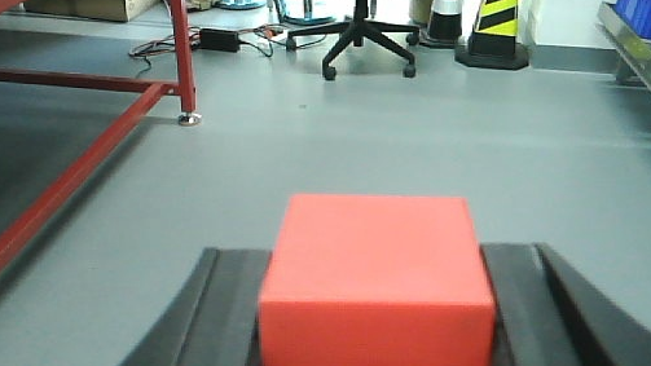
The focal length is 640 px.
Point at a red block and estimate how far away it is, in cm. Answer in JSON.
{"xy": [377, 307], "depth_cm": 8.5}
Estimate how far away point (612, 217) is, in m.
1.847
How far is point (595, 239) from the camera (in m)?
1.754
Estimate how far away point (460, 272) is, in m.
0.093
